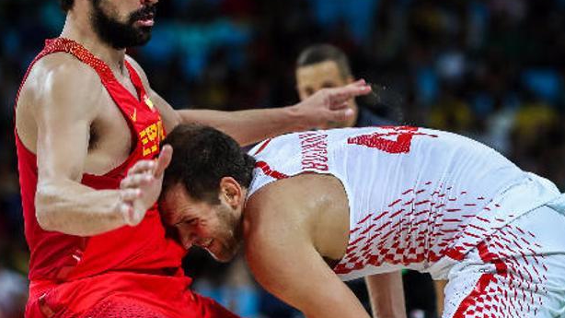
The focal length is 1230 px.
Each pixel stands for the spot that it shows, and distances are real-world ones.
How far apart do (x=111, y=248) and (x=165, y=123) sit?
81 cm

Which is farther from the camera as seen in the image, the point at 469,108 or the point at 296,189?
the point at 469,108

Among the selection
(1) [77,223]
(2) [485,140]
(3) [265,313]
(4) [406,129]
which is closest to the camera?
(1) [77,223]

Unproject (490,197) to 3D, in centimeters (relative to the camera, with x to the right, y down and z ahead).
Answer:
(70, 13, 417)

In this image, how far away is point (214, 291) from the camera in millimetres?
11627

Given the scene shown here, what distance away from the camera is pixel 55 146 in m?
3.90

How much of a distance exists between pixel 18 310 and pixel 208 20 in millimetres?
6163

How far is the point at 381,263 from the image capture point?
13.9 feet

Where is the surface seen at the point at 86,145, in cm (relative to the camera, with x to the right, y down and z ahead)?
(-64, -5, 399)

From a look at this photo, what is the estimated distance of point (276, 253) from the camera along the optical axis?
3.88 meters

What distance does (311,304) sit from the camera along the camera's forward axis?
388cm

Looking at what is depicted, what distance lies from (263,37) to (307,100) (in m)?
11.0

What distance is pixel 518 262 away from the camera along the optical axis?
409 cm

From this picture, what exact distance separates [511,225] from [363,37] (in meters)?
12.5

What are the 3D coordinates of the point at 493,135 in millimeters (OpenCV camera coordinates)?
(2455, -268, 14315)

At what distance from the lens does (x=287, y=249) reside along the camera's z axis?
12.7 feet

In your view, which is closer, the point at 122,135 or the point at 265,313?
the point at 122,135

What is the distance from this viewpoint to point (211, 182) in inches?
160

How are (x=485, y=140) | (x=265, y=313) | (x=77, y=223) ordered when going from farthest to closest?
(x=485, y=140) > (x=265, y=313) > (x=77, y=223)

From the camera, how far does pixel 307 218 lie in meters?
3.97

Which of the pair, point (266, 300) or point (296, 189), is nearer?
point (296, 189)

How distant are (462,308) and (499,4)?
42.0ft

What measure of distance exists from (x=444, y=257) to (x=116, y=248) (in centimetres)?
112
